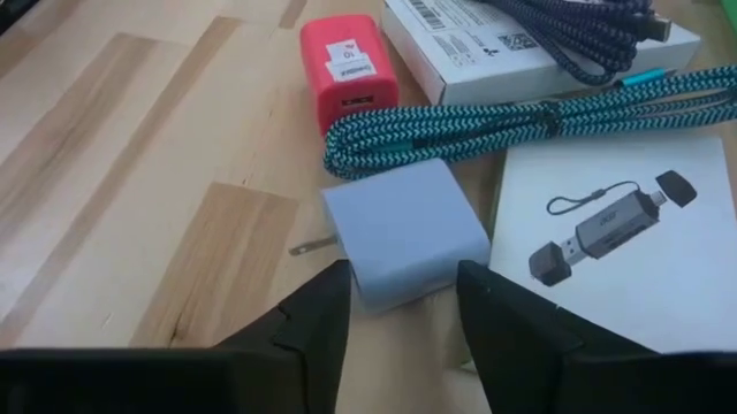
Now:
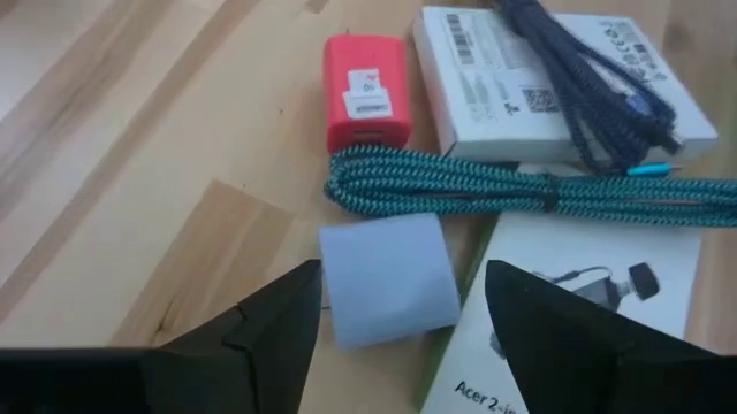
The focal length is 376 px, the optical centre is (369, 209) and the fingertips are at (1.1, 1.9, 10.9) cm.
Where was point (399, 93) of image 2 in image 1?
[379, 56]
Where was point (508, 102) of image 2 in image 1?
[486, 48]
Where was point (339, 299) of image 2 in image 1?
[359, 257]
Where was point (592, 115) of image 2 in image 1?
[569, 32]
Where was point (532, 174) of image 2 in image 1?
[528, 103]
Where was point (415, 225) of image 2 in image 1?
[423, 171]
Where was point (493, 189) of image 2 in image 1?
[492, 123]
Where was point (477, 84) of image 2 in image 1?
[452, 40]
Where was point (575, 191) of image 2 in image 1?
[575, 106]
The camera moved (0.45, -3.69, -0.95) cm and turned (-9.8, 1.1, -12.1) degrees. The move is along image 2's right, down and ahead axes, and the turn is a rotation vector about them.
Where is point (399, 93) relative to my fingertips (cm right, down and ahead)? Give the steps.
Same point in image 1: (379, 56)
Lens distortion: small
With the camera's turn undone = (379, 56) rotated by (9.8, -1.1, 12.1) degrees = (414, -19)
Parallax in y = -19 - 93 = -112 px
Pixels from centre = -19 - 209 = -228 px
Depth = (focal length * move down - pixels from centre * move ahead) / parallax = (376 * (-3.69) - (-228) * (-0.95)) / (-112) = (-1387.44 - 216.6) / (-112) = -1604.04 / (-112) = 14.3 cm
Right of the camera = (x - centre x) * depth / focal length = (399 - 369) * 14.3 / 376 = 1.1 cm
Down from the camera = (y - centre y) * depth / focal length = (93 - 209) * 14.3 / 376 = -4.4 cm
From the fingertips = (right, down, depth) - fingertips = (1.1, -4.4, 14.3) - (1.1, 1.9, 10.9) = (0.0, -6.3, 3.4) cm
Is that point where the fingertips would close? no
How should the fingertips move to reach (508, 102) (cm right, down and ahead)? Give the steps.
Same point in image 1: (486, 48)
Lens distortion: small
With the camera's turn undone = (486, 48) rotated by (9.8, -1.1, 12.1) degrees = (529, -2)
Parallax in y = -2 - 102 = -104 px
Pixels from centre = -2 - 209 = -211 px
Depth = (focal length * move down - pixels from centre * move ahead) / parallax = (376 * (-3.69) - (-211) * (-0.95)) / (-104) = (-1387.44 - 200.45) / (-104) = -1587.89 / (-104) = 15.3 cm
Right of the camera = (x - centre x) * depth / focal length = (508 - 369) * 15.3 / 376 = 5.7 cm
Down from the camera = (y - centre y) * depth / focal length = (102 - 209) * 15.3 / 376 = -4.4 cm
From the fingertips = (right, down, depth) - fingertips = (5.7, -4.4, 15.3) - (1.1, 1.9, 10.9) = (4.6, -6.3, 4.4) cm
Is that point where the fingertips would close? no
